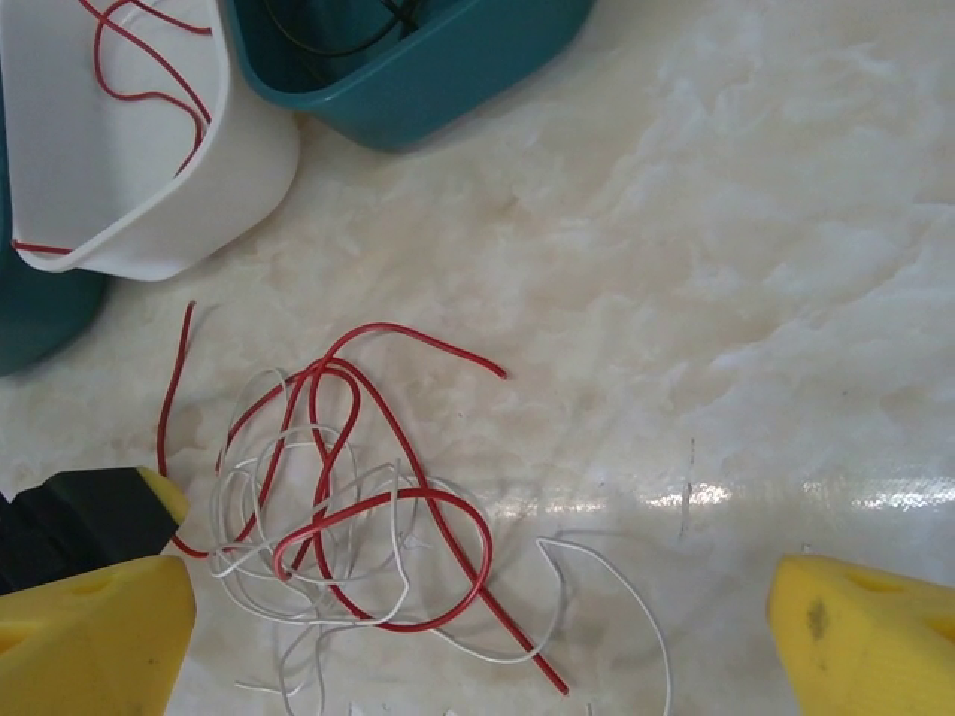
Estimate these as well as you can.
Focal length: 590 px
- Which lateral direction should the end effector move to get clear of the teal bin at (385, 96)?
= right
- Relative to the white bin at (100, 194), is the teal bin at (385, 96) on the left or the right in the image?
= right
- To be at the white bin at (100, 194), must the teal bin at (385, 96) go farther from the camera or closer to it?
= farther
